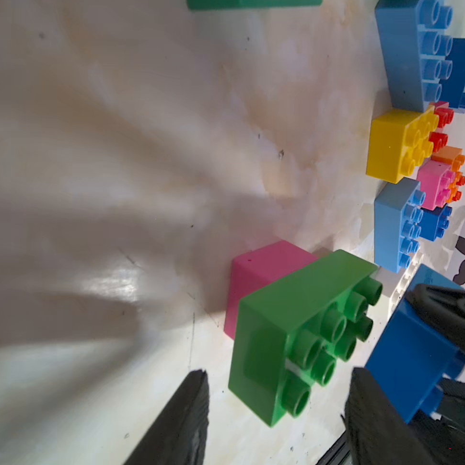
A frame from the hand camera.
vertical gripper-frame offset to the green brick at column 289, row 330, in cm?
up: 2.2
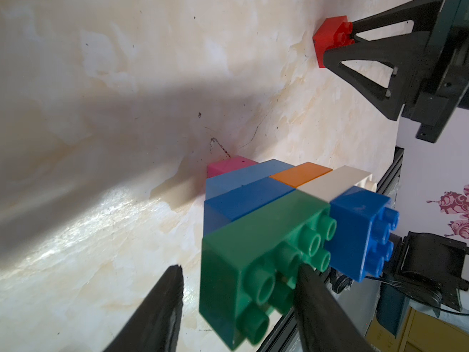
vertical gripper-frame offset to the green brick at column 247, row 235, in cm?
up: 2.4
